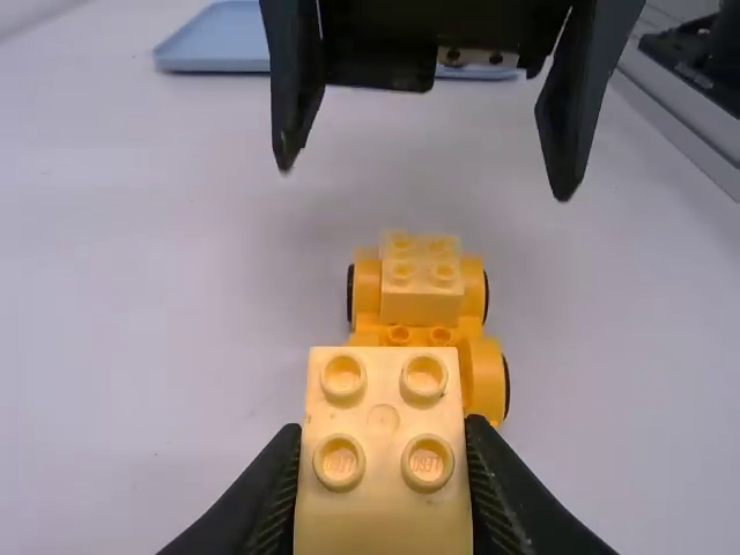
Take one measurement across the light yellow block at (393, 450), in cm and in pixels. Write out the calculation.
Actual size ≈ 3.1 cm
Opposite edges: (301, 450), (465, 450)
Size in the image = 465 - 301 = 164 px
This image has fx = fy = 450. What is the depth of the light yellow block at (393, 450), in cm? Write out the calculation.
Depth = focal length * actual size / size in the image = 450 * 3.1 / 164 = 8.5 cm
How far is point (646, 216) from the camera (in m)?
0.29
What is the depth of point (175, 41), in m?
0.49
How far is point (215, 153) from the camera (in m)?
0.33
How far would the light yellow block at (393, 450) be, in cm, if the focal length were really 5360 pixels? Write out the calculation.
Depth = focal length * actual size / size in the image = 5360 * 3.1 / 164 = 101.3 cm
